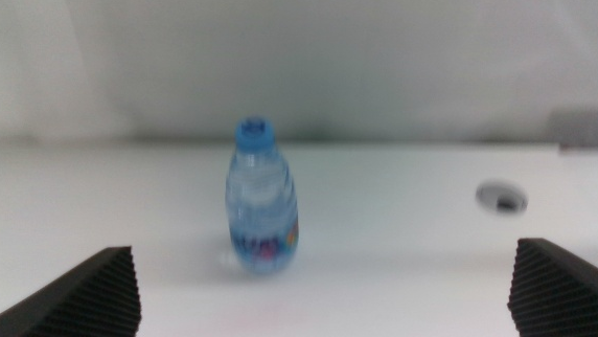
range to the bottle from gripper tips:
282 mm.
